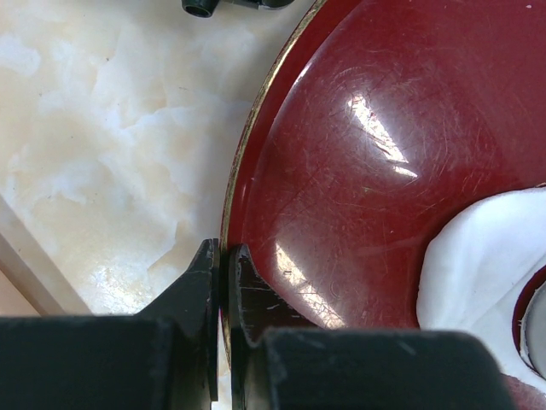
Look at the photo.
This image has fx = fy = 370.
Prompt: Which direction, left or right, aligns the end effector with the round red plate located at (415, 115)?
Response: My answer: right.

Prompt: Estimate how much forward motion is left before the fingertips come level with the round red plate located at (415, 115).
Response: Around 4.1 centimeters to go.

